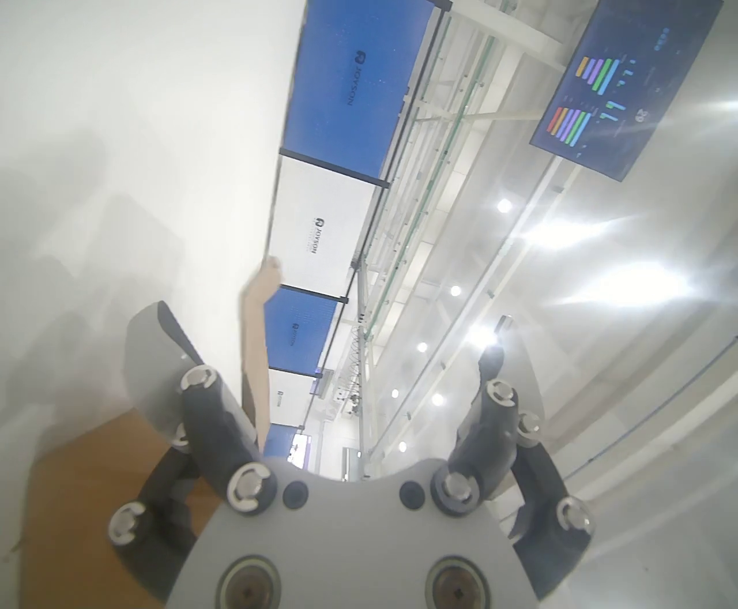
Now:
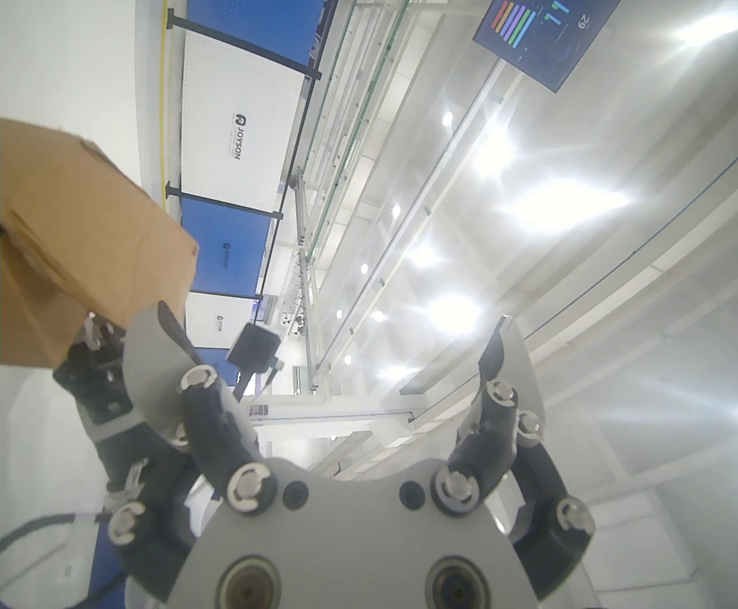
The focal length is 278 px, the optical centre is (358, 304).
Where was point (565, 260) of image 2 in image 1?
[657, 346]
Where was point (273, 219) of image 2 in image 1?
[339, 303]
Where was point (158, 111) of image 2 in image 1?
hidden
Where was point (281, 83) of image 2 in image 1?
[357, 193]
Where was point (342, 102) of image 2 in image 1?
[404, 199]
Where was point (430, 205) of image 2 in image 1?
[493, 288]
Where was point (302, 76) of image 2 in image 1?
[374, 186]
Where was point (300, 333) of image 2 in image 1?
[354, 413]
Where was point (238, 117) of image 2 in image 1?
[318, 221]
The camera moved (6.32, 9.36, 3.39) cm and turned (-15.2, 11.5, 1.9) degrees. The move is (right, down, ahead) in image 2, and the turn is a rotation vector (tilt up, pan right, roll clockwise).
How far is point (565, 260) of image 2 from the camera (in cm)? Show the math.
In image 1: (657, 346)
Lens distortion: too large to triangulate
Estimated depth ≈ 415.9 cm
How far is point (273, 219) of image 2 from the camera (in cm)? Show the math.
In image 1: (339, 303)
Lens distortion: small
Corrected for the turn = (339, 303) rotated by (15.2, -11.5, -1.9) degrees = (278, 227)
Disparity in y = 227 - 219 = 8 px, too small to triangulate
Estimated depth ≈ 321.7 cm
